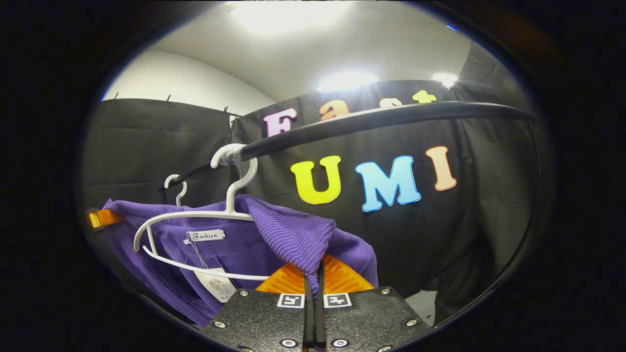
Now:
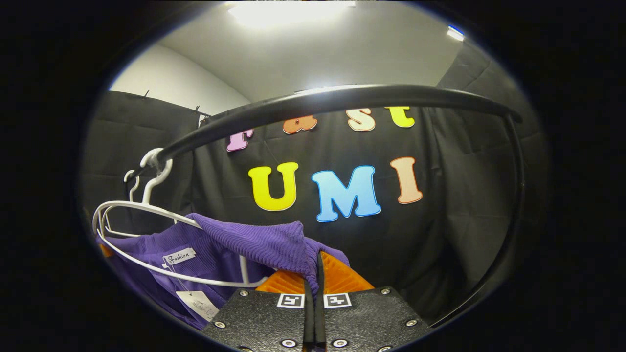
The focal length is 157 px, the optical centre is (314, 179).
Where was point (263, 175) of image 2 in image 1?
[306, 169]
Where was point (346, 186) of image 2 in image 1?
[388, 175]
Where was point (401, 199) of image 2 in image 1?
[437, 186]
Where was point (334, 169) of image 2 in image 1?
[376, 160]
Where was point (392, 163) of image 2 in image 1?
[427, 152]
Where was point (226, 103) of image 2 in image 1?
[251, 102]
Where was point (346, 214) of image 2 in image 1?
[389, 202]
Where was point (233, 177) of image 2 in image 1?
[275, 174]
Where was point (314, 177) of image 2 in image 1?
[358, 169]
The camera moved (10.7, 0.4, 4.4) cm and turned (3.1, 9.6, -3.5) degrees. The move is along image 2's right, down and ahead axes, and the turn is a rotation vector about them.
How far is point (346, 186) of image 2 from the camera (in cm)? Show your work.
In image 1: (388, 175)
Lens distortion: too large to triangulate
Depth ≈ 86.2 cm
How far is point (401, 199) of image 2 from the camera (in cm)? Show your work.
In image 1: (437, 186)
Lens distortion: too large to triangulate
Depth ≈ 78.8 cm
